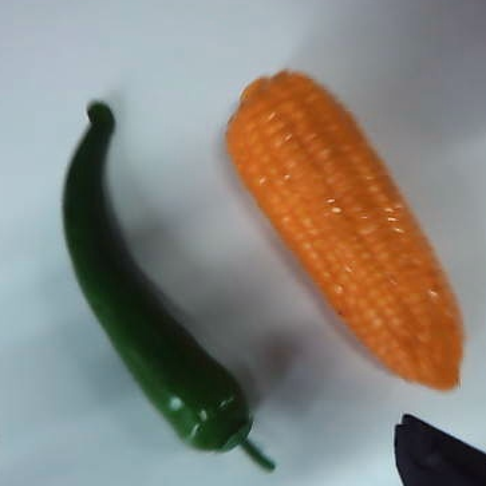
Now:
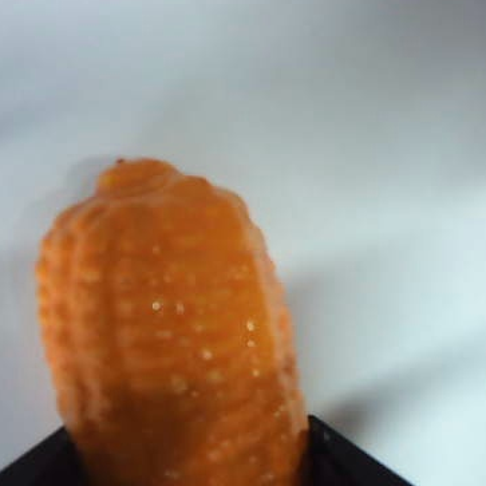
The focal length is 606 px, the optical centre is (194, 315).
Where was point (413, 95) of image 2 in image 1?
[480, 59]
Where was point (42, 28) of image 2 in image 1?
[265, 49]
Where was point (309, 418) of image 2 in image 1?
on the gripper
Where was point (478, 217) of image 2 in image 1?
out of view
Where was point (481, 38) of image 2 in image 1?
out of view
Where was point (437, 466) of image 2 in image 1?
out of view
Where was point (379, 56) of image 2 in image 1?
[457, 40]
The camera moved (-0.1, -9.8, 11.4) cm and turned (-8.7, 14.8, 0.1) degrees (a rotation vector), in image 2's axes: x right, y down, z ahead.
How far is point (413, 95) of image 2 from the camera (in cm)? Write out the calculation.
Match in image 1: (480, 59)
Lens distortion: small
Corrected for the turn = (480, 59) rotated by (8.7, -14.8, -0.1) degrees = (319, -30)
Disparity in y = -30 - 95 = -125 px
Pixels from centre = -30 - 315 = -345 px
Depth = (focal length * move down - pixels from centre * move ahead) / disparity = (606 * (-9.8) - (-345) * 11.4) / (-125) = (-5938.8 - (-3933)) / (-125) = -2005.8 / (-125) = 16.0 cm
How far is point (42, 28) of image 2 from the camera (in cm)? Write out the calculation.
Match in image 1: (265, 49)
Lens distortion: small
Corrected for the turn = (265, 49) rotated by (8.7, -14.8, -0.1) degrees = (106, -71)
Disparity in y = -71 - 28 = -99 px
Pixels from centre = -71 - 315 = -386 px
Depth = (focal length * move down - pixels from centre * move ahead) / disparity = (606 * (-9.8) - (-386) * 11.4) / (-99) = (-5938.8 - (-4400.4)) / (-99) = -1538.4 / (-99) = 15.5 cm
